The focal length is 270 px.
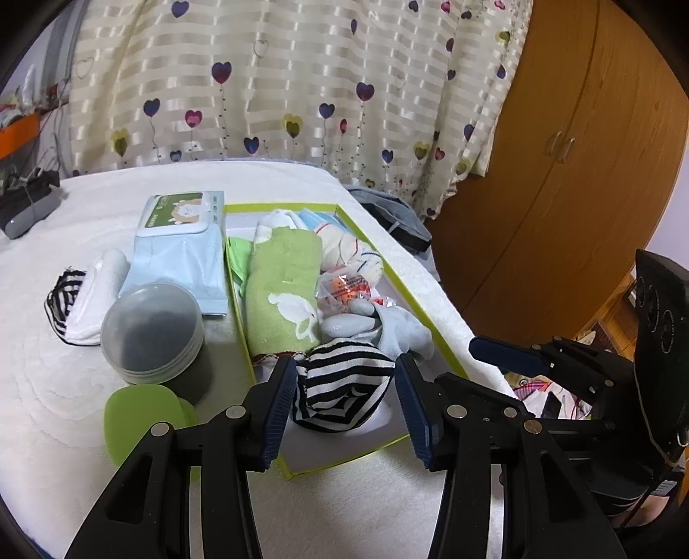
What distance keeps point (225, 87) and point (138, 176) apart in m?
0.34

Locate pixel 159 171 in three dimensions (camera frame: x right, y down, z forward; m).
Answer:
(-0.344, -0.225, 0.370)

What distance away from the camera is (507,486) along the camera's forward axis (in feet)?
0.17

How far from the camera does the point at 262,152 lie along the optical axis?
0.61 metres

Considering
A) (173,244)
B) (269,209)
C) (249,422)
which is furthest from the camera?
(269,209)

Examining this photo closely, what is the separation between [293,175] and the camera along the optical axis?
47.1 cm

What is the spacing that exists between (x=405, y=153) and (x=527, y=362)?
2.858 feet

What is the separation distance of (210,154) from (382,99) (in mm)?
537

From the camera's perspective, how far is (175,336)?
0.415 feet

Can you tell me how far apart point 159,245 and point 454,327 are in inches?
11.61

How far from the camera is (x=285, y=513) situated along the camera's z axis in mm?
117

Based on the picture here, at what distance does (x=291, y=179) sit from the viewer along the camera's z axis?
451 millimetres

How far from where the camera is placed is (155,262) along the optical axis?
0.16 m

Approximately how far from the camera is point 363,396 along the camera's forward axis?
14.7 cm

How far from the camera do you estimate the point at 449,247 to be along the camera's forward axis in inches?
40.82

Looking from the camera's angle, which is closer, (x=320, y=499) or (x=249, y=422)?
(x=249, y=422)

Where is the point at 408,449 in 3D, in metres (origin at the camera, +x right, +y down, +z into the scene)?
(0.048, 0.117, 0.168)

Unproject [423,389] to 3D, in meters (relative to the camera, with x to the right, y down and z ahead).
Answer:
(0.029, 0.036, 0.090)

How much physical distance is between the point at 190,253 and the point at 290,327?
0.312 feet

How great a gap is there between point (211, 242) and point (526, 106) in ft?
3.40

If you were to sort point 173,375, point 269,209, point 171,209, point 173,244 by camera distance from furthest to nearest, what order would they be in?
1. point 269,209
2. point 171,209
3. point 173,244
4. point 173,375

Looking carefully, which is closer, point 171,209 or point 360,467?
point 360,467

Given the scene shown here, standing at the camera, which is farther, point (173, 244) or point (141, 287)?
point (173, 244)
